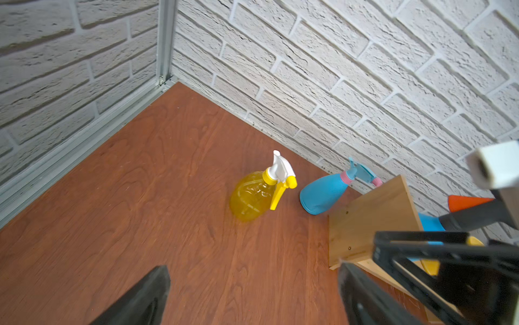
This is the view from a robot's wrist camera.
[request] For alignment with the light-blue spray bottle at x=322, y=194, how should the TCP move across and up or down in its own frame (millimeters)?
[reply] 177 millimeters to the right, then 187 millimeters down
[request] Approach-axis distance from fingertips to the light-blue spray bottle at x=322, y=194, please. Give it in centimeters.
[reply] around 33.5 centimeters
